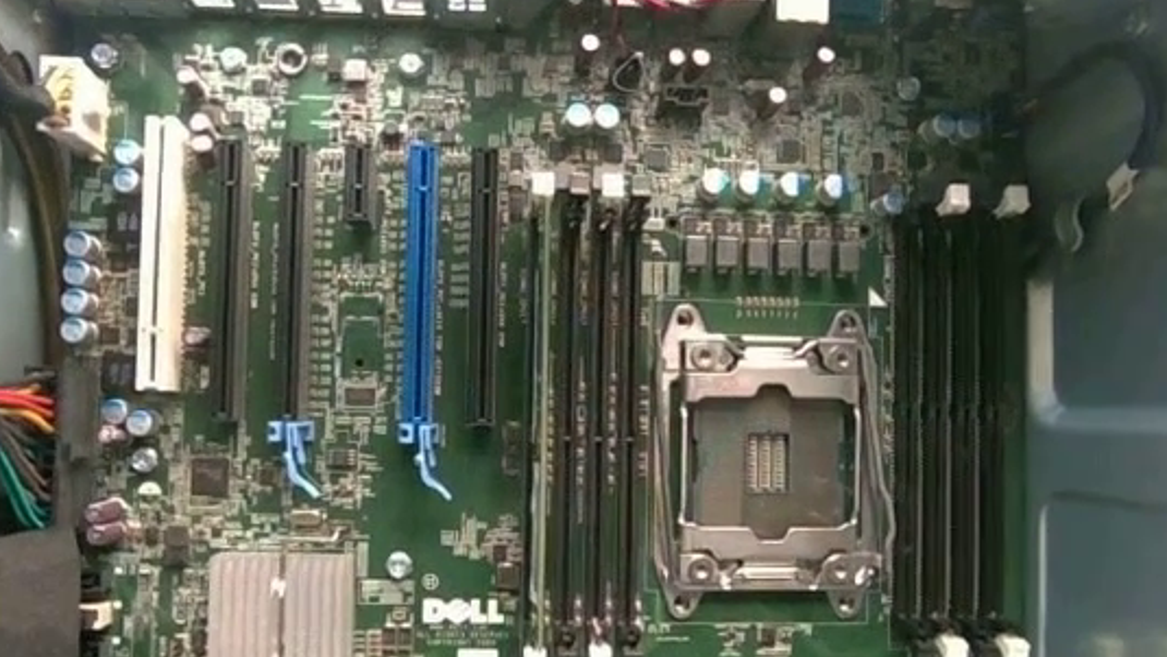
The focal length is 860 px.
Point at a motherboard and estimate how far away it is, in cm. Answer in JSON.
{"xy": [533, 415], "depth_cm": 28.1}
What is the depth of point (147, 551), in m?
0.28
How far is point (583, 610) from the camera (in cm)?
28.1
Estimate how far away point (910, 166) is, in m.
0.30
